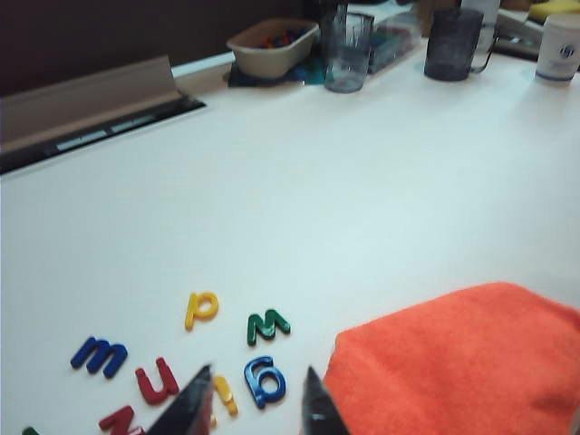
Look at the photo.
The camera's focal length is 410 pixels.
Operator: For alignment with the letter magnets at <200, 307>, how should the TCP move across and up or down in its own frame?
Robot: 6.8 centimetres to the left, 13.6 centimetres down
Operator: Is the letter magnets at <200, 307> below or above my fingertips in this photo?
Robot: above
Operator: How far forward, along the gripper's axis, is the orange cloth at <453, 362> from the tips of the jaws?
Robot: 12.0 centimetres
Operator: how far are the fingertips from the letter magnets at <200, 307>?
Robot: 23.6 centimetres
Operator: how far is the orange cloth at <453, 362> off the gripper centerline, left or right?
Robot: 10.6 centimetres to the right
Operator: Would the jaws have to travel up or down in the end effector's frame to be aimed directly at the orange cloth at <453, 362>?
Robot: down
